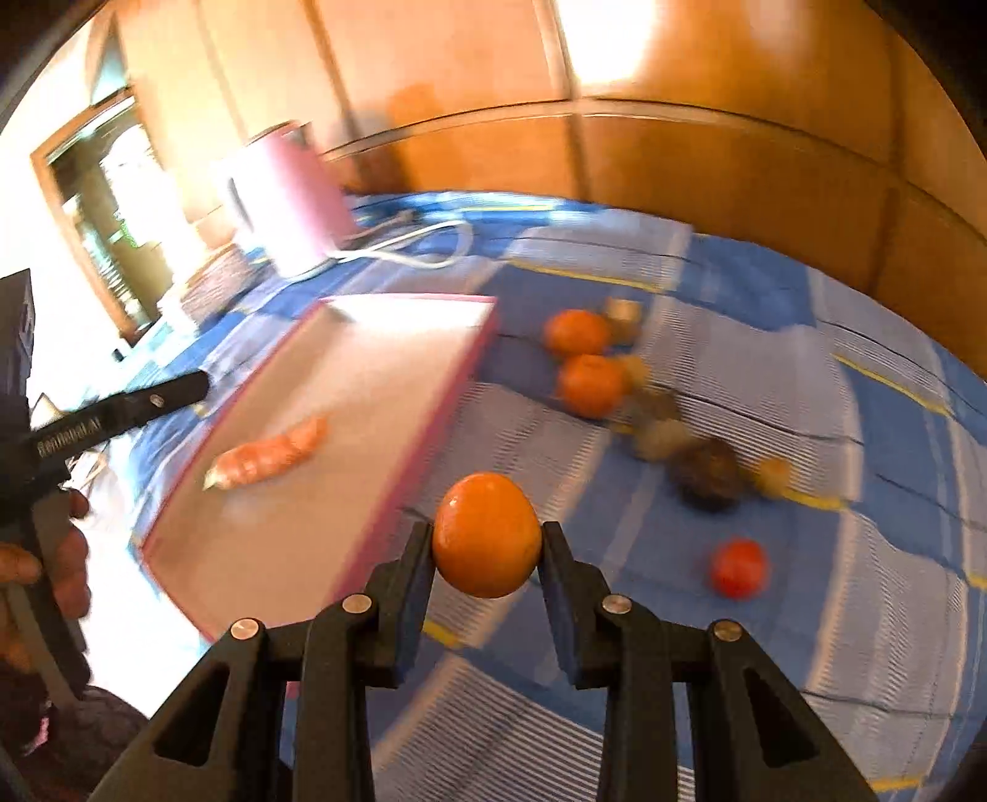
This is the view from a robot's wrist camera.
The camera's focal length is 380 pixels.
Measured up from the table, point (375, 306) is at 0.8 inches.
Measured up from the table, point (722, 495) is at 0.6 inches.
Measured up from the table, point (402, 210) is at 0.8 inches.
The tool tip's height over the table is 2.4 inches.
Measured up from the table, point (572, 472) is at 0.0 inches.
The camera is 7.2 inches above the table.
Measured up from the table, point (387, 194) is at 1.9 inches.
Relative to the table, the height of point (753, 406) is 0.0 inches.
